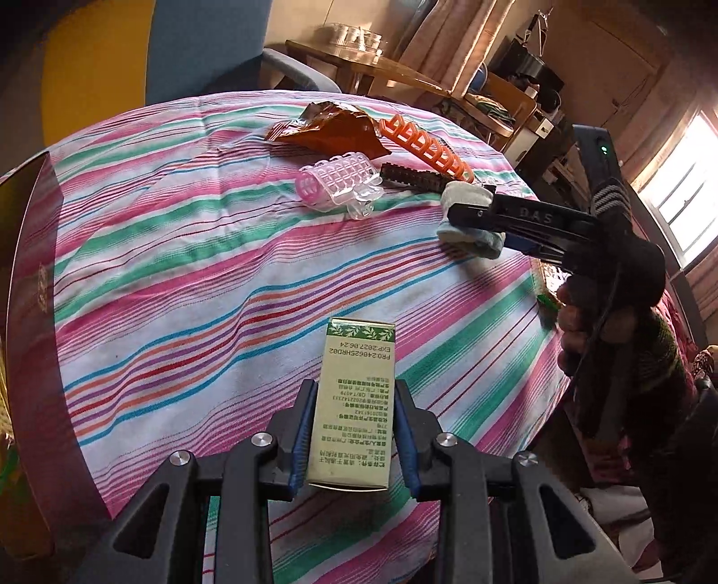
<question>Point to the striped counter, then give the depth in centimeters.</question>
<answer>(179, 279), 13.8 cm</answer>
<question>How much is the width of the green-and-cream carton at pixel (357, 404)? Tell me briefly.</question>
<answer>Close to 2.9 cm.</answer>
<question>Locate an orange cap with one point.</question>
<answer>I can't answer that: there isn't an orange cap in the photo.</answer>
